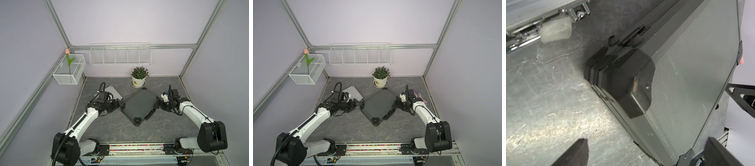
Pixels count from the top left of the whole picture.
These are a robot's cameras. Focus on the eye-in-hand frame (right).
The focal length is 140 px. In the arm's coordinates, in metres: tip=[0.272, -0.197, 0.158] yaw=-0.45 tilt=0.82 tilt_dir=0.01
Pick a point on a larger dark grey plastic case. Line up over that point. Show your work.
Larger dark grey plastic case: at (684, 76)
Spot straight below the gripper: (572, 94)
Error right in the image ≈ 0.113 m
Error up in the image ≈ 0.021 m
Image right, in the arm's axes = (cos(yaw), sin(yaw)) = (cos(-0.45), sin(-0.45)) = (0.900, -0.435)
Image up, in the arm's axes = (-sin(yaw), cos(yaw)) = (0.435, 0.900)
Move = error right × image right + error up × image up = 0.113 × (0.900, -0.435) + 0.021 × (0.435, 0.900) = (0.111, -0.030) m
Goal = tip + move = (0.272, -0.197) + (0.111, -0.030) = (0.383, -0.227) m
Distance to move = √(0.111² + (-0.030)²) = 0.115 m
Lined up before moving (within 0.02 m)? 0.115 ≥ 0.02, so no
